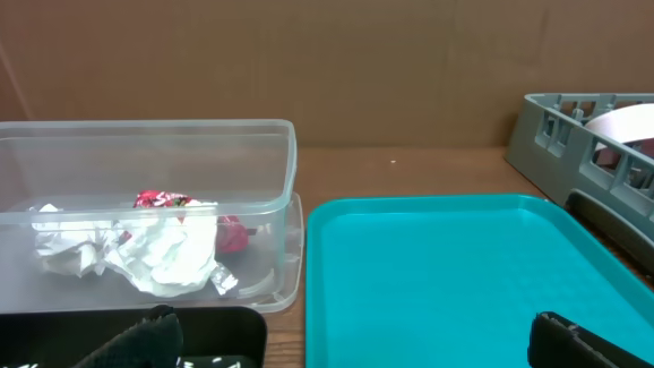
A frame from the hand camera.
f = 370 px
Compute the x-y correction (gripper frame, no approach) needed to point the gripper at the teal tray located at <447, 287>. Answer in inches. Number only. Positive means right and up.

+3.3, -6.1

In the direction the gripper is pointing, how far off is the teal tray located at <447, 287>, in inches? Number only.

7.9

